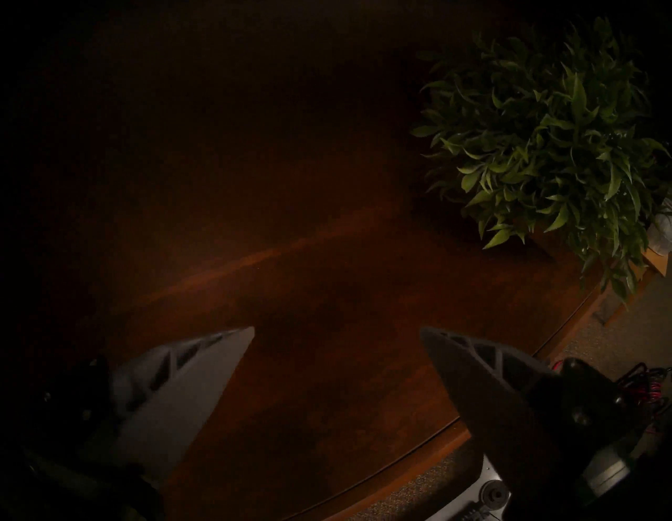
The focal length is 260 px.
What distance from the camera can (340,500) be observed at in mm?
169

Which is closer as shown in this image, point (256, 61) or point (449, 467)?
point (256, 61)

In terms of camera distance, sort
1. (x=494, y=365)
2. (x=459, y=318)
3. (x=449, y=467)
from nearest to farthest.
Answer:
(x=494, y=365), (x=459, y=318), (x=449, y=467)

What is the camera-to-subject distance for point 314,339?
259mm

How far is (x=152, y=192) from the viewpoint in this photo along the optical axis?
0.233 m

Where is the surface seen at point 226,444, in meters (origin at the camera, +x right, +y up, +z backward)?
(-0.091, -0.153, -0.191)

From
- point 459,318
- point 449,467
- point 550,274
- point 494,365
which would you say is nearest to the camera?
point 494,365

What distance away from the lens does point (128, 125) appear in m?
0.186

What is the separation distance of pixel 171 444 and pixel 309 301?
231mm

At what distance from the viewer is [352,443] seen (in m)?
0.195

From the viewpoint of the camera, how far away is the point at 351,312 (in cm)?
28.0

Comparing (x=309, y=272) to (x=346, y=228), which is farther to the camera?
(x=346, y=228)

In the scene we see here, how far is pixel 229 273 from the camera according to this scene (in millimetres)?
324

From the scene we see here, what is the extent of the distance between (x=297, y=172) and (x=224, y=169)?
0.274 ft

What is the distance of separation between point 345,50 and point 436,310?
291 millimetres

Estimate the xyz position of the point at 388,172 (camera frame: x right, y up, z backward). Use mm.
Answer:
(77, 129, -360)

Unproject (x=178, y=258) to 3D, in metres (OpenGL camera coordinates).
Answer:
(-0.188, 0.004, -0.290)

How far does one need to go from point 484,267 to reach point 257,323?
0.955ft

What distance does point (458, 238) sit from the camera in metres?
0.360

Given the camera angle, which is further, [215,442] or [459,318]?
[459,318]

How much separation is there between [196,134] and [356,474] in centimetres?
32.4

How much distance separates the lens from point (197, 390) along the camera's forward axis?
75 mm

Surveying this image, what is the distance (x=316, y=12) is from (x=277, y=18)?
1.52 inches
